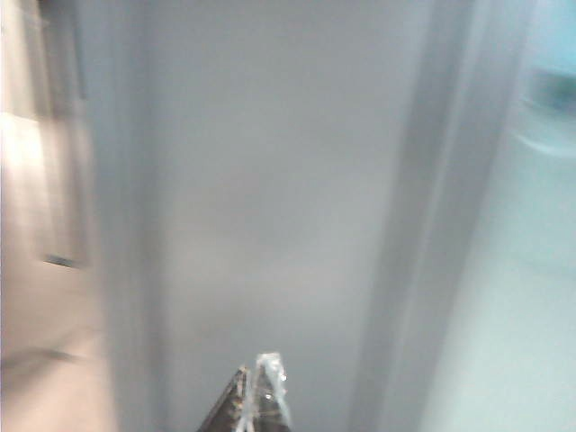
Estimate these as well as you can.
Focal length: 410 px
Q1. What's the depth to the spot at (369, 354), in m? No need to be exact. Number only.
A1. 0.33

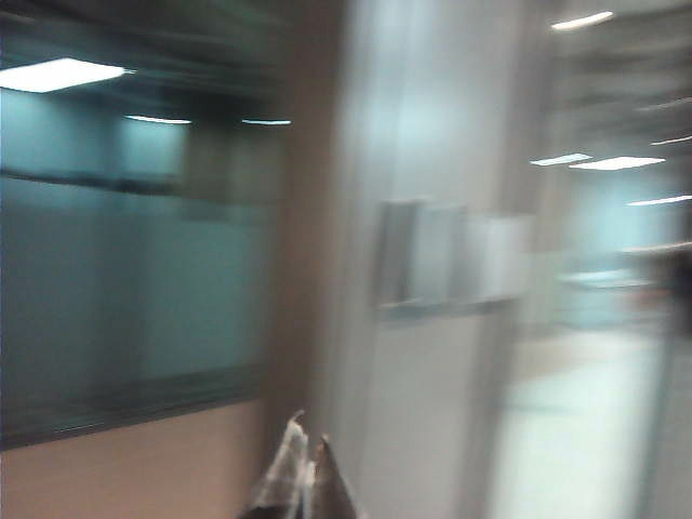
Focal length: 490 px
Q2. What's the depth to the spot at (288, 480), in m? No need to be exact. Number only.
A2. 0.08

